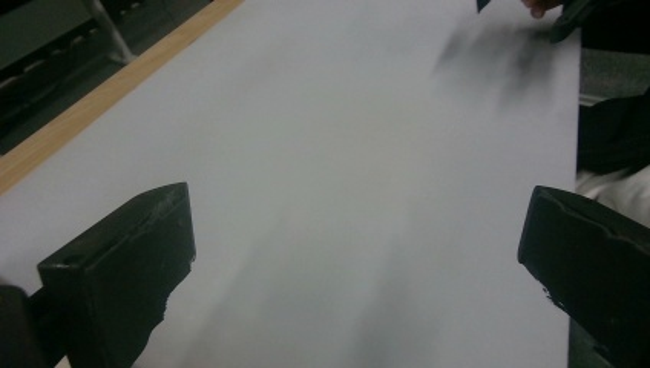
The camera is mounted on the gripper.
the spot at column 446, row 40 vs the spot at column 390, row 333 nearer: The spot at column 390, row 333
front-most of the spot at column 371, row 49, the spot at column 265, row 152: The spot at column 265, row 152
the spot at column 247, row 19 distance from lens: 52.7 cm
